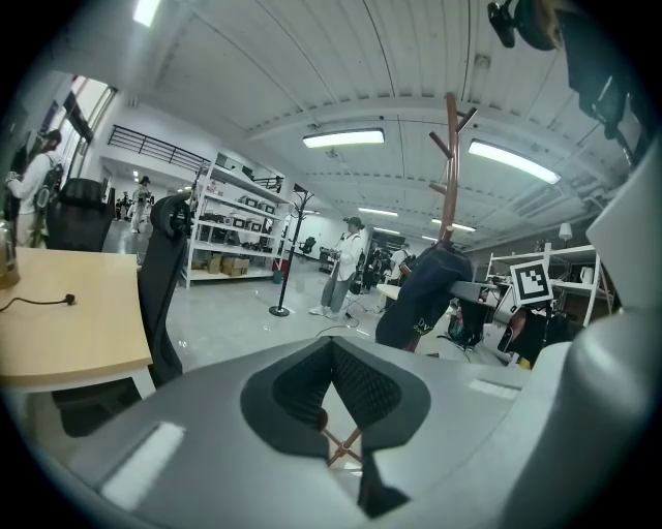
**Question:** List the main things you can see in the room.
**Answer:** Desk, chairs, shelves, stands, dark garment, people, ceiling lights

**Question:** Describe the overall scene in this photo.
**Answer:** This is a wide fisheye view of a bright indoor workspace with a white ceiling, long ceiling lights and a shiny pale floor. A grey and black gripper fills the foreground, with a dark garment hanging on a wooden stand just beyond it. Desks, chairs, white shelving and several people can be seen around the room.

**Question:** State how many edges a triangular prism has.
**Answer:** Nine edges

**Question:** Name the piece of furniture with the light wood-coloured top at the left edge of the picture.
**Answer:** It is a desk with a pale wood-coloured top.

**Question:** what is distance of pixel [216, 324] to the camera
Answer in a sentence.
**Answer:** I'd say 1.41 m.

**Question:** What's the depth to pixel [379, 314]? Tell me briefly.
**Answer:** 3.07 m or so.

**Question:** What's the depth of the rack at [452, 156] in this frame? Tell me briefly.
**Answer:** Depth: 0.33 m.

